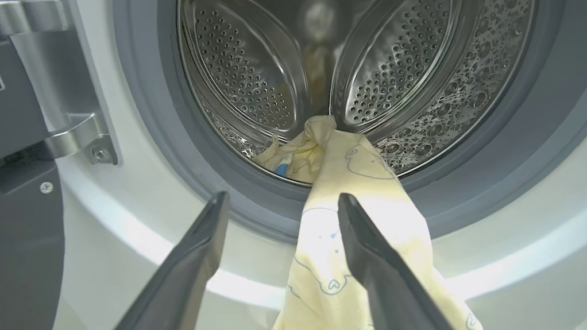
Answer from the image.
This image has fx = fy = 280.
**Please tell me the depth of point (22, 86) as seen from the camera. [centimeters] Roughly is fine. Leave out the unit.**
14

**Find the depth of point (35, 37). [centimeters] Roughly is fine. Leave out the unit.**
15

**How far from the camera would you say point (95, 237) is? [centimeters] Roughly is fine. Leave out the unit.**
23

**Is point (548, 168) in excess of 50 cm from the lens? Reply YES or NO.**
NO.

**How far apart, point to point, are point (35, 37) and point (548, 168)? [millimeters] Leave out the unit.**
364

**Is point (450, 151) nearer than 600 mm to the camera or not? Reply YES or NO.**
YES.

